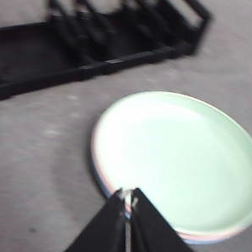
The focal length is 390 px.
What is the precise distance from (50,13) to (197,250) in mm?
376

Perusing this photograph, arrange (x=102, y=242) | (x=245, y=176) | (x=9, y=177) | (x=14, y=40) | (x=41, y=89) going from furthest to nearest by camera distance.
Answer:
(x=14, y=40) → (x=41, y=89) → (x=245, y=176) → (x=9, y=177) → (x=102, y=242)

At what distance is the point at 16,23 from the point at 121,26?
0.542 ft

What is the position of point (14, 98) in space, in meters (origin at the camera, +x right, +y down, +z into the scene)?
(-0.141, -0.035, 0.492)

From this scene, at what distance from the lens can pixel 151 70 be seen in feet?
1.94

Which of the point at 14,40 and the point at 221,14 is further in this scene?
the point at 221,14

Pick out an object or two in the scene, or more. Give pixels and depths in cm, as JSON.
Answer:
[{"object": "green plate", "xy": [185, 158], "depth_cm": 48.8}]

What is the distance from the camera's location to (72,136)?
477 millimetres

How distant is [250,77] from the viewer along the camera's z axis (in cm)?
63.5

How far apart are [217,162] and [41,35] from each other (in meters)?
0.31

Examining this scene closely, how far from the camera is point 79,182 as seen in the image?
44.0 cm

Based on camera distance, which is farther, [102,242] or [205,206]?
[205,206]

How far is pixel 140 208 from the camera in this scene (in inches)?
4.29

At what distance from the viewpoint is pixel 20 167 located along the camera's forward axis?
1.421 feet

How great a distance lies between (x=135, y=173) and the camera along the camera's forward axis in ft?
1.50

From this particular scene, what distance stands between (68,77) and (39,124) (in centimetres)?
8.4

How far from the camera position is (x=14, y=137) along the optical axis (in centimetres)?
45.6

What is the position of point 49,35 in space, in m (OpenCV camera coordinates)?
(-0.114, -0.136, 0.574)
